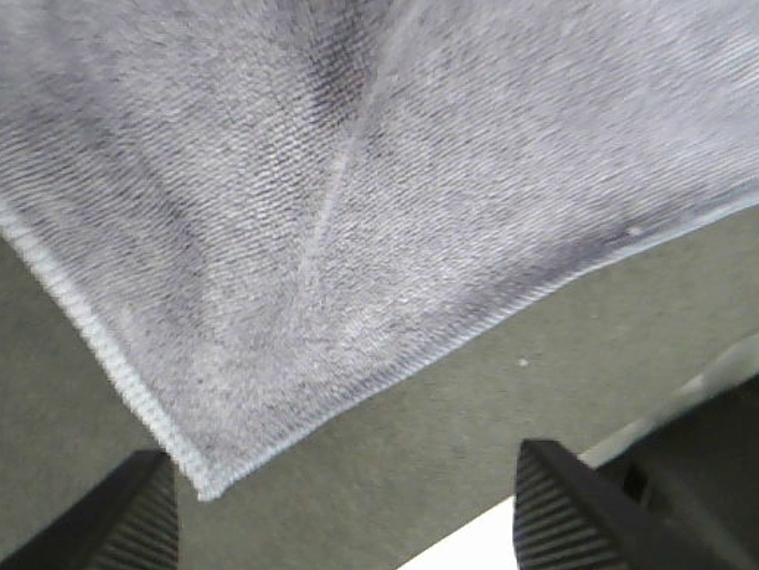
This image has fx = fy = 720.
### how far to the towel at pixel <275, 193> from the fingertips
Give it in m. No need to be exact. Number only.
0.08

